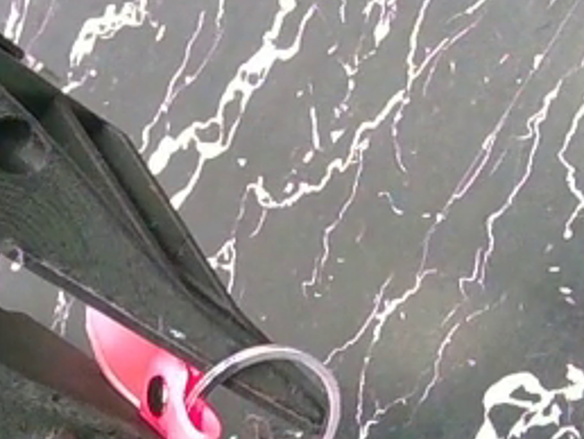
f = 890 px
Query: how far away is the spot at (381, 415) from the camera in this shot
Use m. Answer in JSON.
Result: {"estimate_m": 0.319}
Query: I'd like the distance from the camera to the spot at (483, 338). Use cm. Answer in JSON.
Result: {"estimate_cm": 29.8}
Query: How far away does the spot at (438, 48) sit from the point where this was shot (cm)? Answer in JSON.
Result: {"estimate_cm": 33.4}
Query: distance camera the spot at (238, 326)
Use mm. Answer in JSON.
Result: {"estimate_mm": 156}
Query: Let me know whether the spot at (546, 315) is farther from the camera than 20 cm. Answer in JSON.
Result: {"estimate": true}
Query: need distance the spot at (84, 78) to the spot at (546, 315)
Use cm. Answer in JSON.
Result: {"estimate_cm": 30.2}
